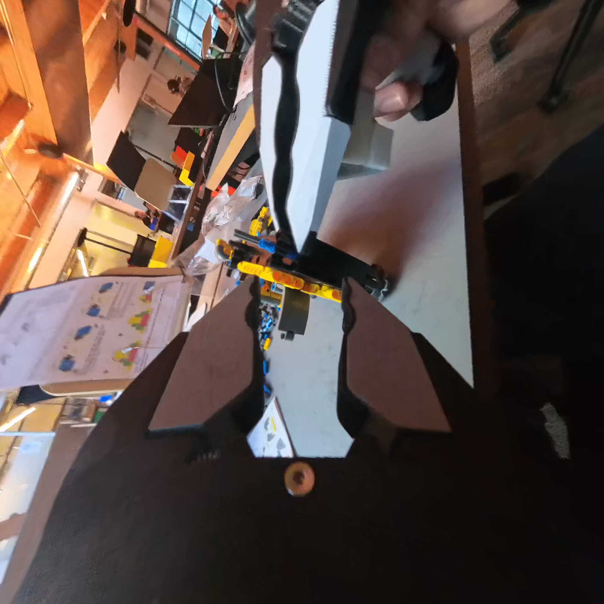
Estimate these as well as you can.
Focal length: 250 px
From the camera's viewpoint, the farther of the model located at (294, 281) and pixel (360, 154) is the model located at (294, 281).
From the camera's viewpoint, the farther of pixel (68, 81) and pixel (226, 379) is pixel (68, 81).
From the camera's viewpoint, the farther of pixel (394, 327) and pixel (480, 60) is pixel (480, 60).
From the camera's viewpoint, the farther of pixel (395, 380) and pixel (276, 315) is pixel (276, 315).
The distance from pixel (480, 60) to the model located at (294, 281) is 149.0 cm.
